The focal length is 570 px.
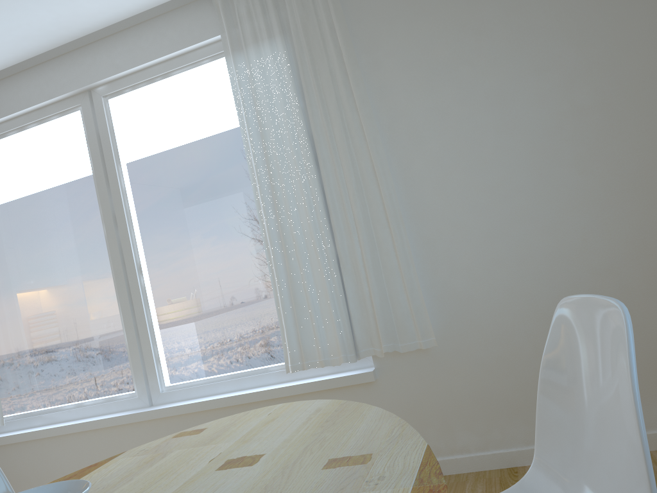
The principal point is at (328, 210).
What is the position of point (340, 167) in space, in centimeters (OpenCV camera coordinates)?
(6, -22, 284)

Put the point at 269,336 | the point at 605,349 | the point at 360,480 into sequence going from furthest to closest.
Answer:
the point at 269,336 → the point at 605,349 → the point at 360,480

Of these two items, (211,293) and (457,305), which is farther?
(211,293)

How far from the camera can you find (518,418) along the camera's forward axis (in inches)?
103

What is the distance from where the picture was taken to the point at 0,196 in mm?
3672

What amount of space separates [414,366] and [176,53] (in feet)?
7.04

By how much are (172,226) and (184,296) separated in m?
0.41

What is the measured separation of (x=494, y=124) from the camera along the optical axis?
2688mm

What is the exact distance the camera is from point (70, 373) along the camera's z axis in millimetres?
3473

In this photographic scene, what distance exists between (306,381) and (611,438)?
1.95 metres

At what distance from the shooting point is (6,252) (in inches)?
144

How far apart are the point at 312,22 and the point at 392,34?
1.37 feet

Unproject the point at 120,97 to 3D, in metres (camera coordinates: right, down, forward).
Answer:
(-1.25, -0.68, 3.42)

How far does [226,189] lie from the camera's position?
320cm

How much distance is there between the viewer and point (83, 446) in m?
3.32

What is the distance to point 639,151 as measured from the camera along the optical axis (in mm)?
2503

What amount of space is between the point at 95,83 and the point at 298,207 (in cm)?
153

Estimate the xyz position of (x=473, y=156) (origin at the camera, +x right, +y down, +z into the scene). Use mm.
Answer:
(694, -259, 2713)

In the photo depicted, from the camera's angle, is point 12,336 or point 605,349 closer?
point 605,349

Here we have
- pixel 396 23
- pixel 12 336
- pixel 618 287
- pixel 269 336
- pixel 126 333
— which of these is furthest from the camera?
pixel 12 336

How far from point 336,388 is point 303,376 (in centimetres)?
21

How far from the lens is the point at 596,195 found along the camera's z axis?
2.55m

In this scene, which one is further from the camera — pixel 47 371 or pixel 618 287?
pixel 47 371
